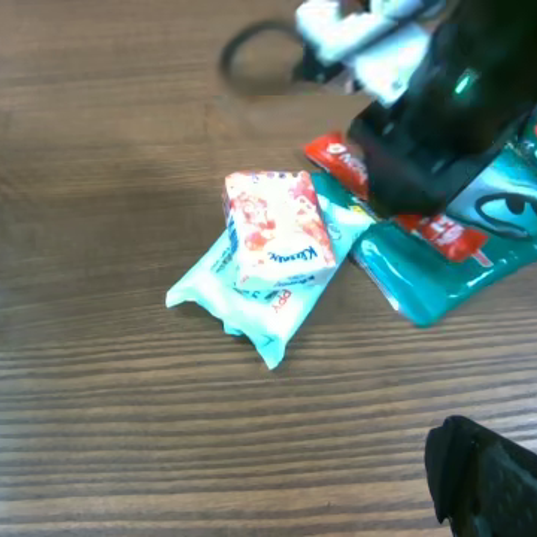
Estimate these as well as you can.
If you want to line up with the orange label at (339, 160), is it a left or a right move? Right
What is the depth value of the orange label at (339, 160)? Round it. 37 centimeters
